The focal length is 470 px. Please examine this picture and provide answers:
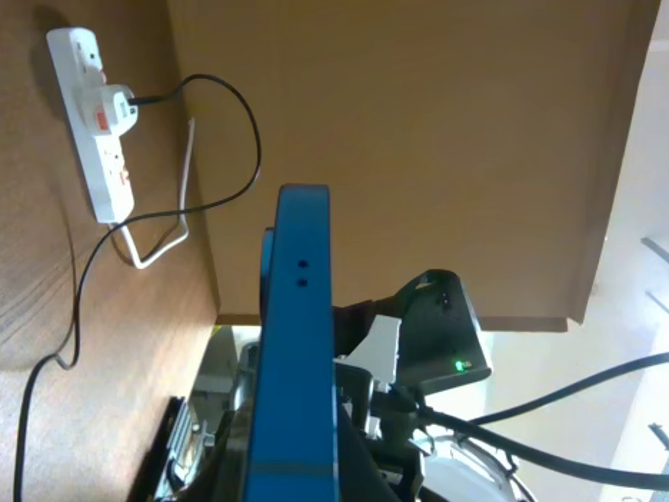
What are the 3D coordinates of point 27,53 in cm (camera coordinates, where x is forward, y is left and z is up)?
(40.7, 28.3, 18.2)

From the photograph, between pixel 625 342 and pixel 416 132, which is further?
pixel 625 342

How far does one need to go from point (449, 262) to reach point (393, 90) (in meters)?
0.355

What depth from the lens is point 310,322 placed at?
0.294 feet

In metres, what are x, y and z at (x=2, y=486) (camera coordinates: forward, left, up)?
(0.352, 0.268, -0.190)

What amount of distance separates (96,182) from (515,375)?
2.783m

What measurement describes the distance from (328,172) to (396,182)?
5.18 inches

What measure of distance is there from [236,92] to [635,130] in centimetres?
202.9

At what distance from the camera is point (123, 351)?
1.874ft

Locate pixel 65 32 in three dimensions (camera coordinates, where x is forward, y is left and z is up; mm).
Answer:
(438, 266, 216)

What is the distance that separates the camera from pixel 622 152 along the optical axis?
83.8 centimetres

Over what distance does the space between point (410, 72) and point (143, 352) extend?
24.56 inches

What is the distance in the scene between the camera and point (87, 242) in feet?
1.626

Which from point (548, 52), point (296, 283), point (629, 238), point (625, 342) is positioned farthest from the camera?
point (625, 342)

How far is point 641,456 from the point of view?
2954 mm

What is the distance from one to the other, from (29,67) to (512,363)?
2832mm

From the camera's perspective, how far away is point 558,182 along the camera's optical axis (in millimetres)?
867

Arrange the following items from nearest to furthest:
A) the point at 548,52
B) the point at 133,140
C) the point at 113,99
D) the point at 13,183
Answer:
the point at 13,183
the point at 113,99
the point at 133,140
the point at 548,52

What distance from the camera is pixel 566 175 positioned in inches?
33.82

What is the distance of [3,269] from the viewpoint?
1.197 ft

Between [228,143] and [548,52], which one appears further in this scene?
[228,143]

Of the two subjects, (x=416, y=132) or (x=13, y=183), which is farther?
(x=416, y=132)

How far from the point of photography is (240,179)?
36.65 inches
